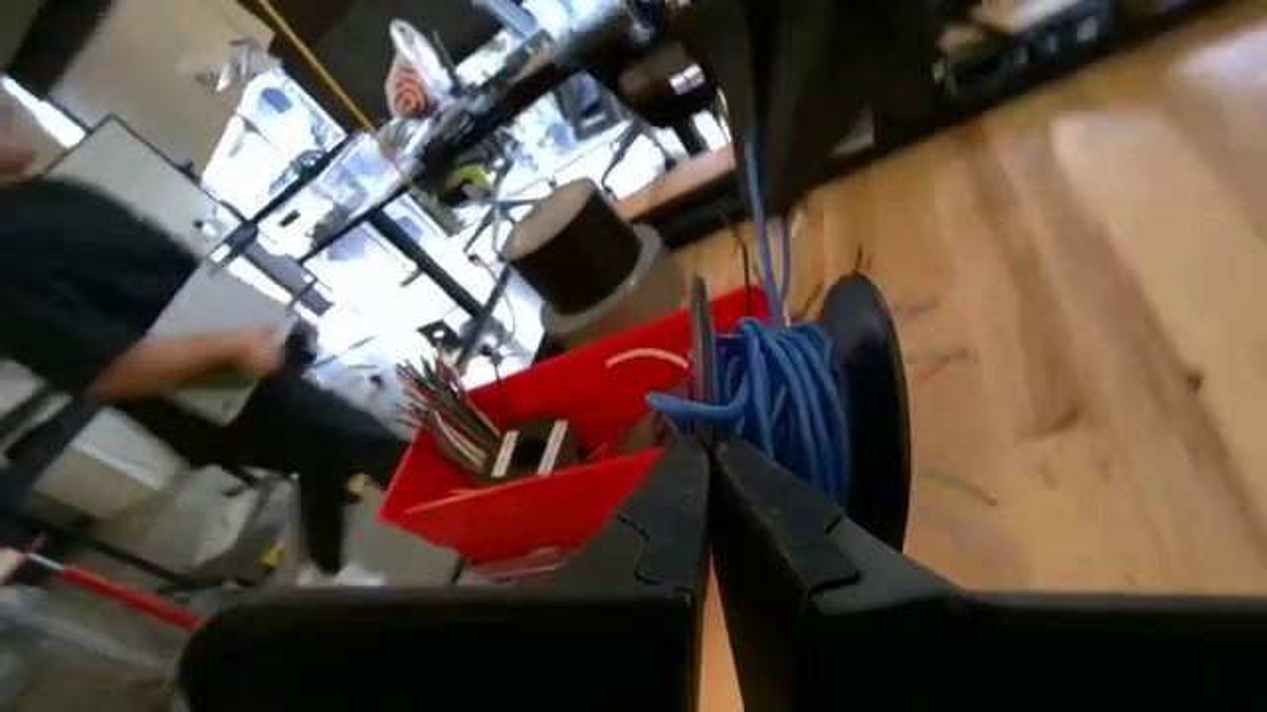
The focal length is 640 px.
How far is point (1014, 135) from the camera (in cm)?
46.1
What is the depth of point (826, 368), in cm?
12.6
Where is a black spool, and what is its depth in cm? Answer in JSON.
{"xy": [575, 244], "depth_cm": 53.1}
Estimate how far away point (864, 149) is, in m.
0.550
